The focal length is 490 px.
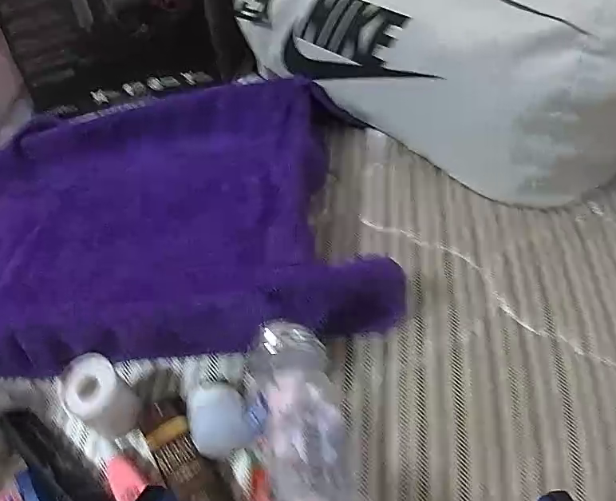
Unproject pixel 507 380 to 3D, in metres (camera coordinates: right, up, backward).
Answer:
(0.086, -0.054, -0.195)

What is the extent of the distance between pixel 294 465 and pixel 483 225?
17.5 centimetres

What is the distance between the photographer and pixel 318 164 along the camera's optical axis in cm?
30.0

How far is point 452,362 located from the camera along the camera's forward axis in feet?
0.672

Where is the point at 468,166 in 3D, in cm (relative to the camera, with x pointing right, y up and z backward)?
(9.1, 5.1, -27.2)

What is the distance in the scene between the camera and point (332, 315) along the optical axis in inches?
7.87

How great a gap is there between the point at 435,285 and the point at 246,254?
0.331 feet

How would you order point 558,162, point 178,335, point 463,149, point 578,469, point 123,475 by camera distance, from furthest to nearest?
point 463,149 > point 558,162 > point 178,335 > point 123,475 > point 578,469

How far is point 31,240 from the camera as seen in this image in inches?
12.58

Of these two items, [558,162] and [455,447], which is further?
[558,162]

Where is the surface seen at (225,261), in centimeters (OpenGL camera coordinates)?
(-4.5, -0.5, -26.4)

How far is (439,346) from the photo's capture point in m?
0.212

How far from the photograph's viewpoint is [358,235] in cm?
27.0

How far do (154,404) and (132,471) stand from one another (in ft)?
0.106

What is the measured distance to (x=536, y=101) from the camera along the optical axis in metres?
0.213

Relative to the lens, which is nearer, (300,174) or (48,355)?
(48,355)

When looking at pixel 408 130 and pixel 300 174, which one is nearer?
pixel 300 174

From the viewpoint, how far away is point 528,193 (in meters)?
0.260

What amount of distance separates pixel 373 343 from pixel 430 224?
85mm

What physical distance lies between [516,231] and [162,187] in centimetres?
22.7

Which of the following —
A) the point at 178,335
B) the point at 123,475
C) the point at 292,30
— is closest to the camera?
the point at 123,475

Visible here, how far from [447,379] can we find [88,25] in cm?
42.0

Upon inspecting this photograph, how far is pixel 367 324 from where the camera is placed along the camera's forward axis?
0.212 m
